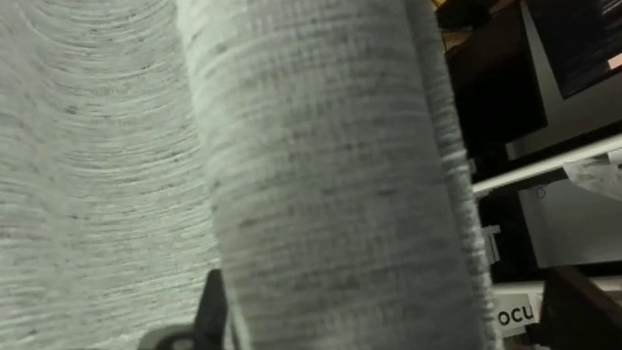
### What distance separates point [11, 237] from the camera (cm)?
It's roughly 17.2 centimetres from the lens.

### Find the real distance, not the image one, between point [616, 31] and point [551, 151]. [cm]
approx 37.6 centimetres

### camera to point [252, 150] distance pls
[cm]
I'd say 13.3 centimetres.

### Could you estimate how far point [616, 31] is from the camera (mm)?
It's roughly 1399 millimetres from the lens.

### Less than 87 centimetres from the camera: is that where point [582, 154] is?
no

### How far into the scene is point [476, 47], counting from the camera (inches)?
76.6 inches.

